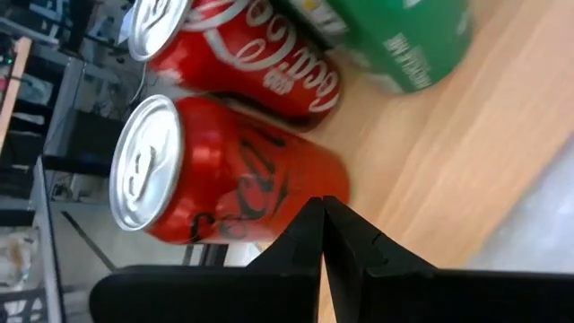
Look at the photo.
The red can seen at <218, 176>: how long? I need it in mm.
Approx. 128 mm.
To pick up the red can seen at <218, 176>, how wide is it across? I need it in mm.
Approx. 57 mm.
